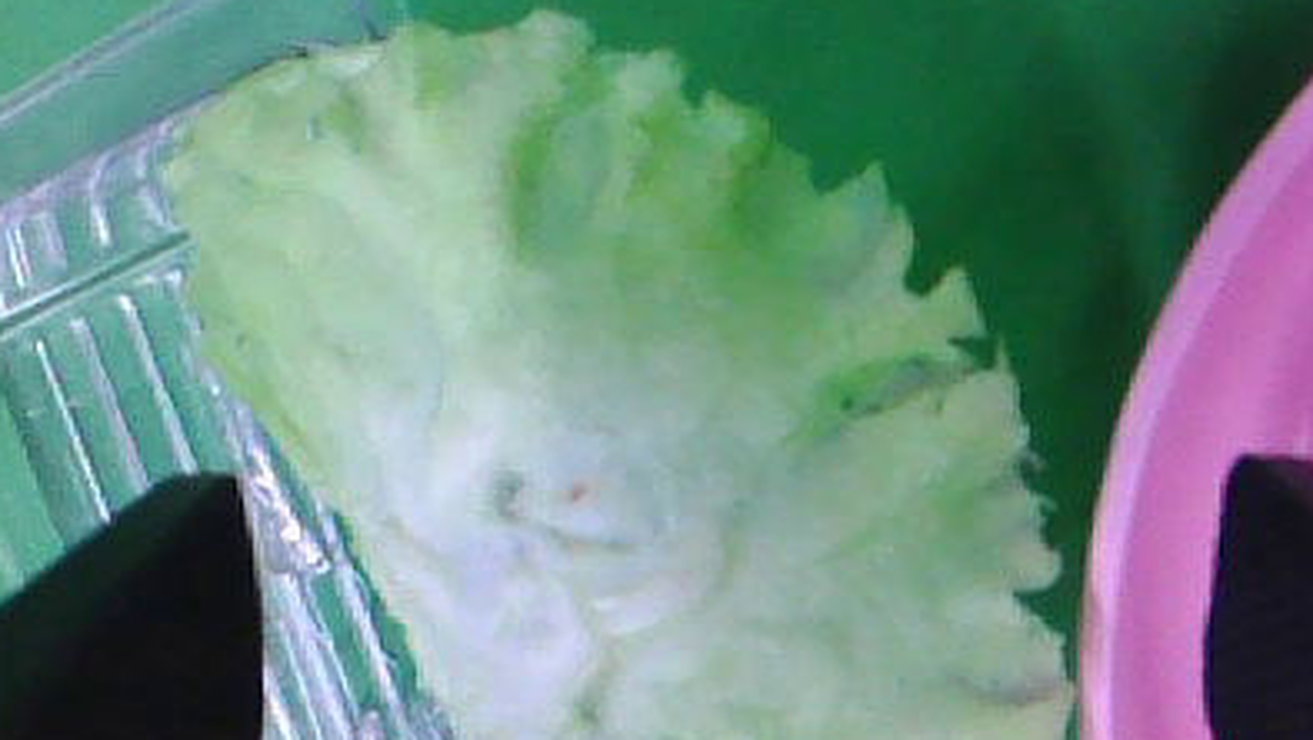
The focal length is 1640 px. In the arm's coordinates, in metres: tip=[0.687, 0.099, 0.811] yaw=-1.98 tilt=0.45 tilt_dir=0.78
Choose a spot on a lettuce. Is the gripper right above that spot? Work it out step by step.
Lettuce: at (691, 515)
Spot straight below the gripper: (872, 429)
Offset right in the picture ~ -0.016 m
Offset up in the picture ~ -0.009 m
Picture right, in the arm's axes = (cos(yaw), sin(yaw)) = (cos(-1.98), sin(-1.98)) = (-0.398, -0.917)
Picture up, in the arm's axes = (-sin(yaw), cos(yaw)) = (0.917, -0.398)
Move = offset right * picture right + offset up * picture up = -0.016 * (-0.398, -0.917) + (-0.009) * (0.917, -0.398) = (-0.002, 0.018) m
New position = tip + move = (0.687, 0.099) + (-0.002, 0.018) = (0.685, 0.117) m
Distance to move = sqrt((-0.002)**2 + 0.018**2) = 0.018 m
Lined up (within 0.02 m)? 0.018 < 0.02, so yes
